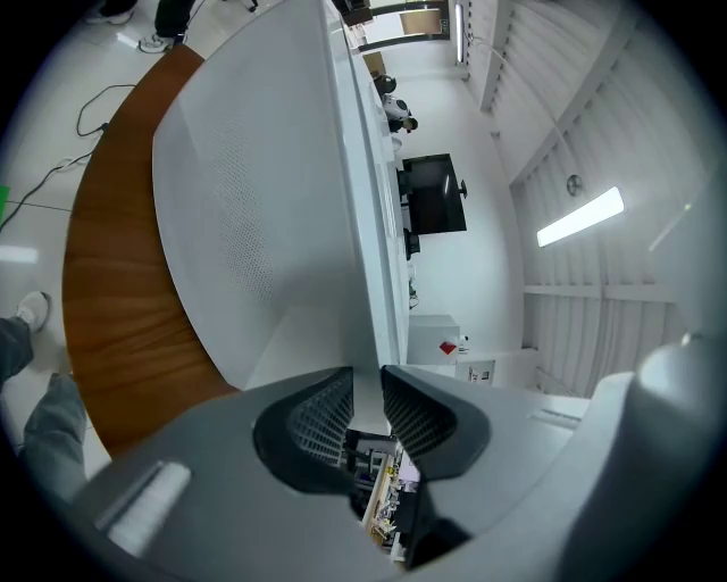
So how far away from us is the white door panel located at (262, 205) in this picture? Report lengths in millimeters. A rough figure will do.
90
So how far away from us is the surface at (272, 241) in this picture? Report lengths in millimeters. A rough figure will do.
96
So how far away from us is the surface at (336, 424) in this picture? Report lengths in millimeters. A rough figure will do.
89
